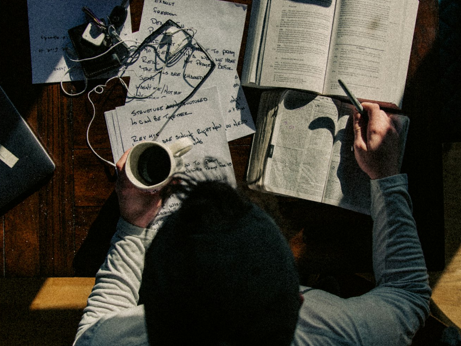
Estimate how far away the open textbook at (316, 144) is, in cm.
88.3
